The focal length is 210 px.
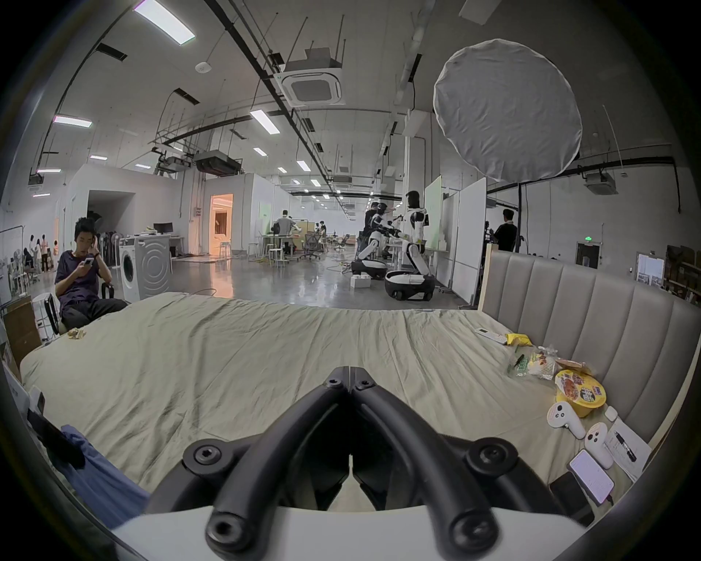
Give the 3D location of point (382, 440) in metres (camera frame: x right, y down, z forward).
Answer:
(0.012, 0.060, 0.062)

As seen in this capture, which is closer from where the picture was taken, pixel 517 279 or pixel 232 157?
pixel 517 279

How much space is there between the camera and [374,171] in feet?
23.545

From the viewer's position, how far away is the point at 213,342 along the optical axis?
565 millimetres

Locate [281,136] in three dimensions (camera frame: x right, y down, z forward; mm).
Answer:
(-2333, -4878, 5640)

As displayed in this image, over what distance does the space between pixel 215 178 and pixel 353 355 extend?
829.1cm

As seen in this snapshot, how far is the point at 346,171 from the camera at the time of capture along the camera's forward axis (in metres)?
7.344

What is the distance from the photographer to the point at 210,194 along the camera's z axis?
600.1 centimetres

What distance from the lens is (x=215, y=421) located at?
0.286 metres

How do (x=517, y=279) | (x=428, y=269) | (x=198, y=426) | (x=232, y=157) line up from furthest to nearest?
1. (x=232, y=157)
2. (x=428, y=269)
3. (x=517, y=279)
4. (x=198, y=426)

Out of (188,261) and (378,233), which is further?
(188,261)

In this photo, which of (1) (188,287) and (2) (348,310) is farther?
(1) (188,287)

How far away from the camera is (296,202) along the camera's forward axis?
7053 millimetres

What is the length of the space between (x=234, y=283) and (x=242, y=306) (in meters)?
2.975

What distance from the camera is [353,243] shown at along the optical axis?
22.702ft

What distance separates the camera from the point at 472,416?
34.2 centimetres

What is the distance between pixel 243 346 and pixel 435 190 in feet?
13.905

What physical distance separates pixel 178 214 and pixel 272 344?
7881 millimetres

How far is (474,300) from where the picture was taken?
2433 mm

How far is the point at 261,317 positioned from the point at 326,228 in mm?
6420

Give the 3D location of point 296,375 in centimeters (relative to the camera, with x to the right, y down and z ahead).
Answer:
(-13.9, 24.1, 48.4)

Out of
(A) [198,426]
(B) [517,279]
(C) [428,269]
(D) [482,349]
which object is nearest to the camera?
(A) [198,426]

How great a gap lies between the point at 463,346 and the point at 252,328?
0.777 m
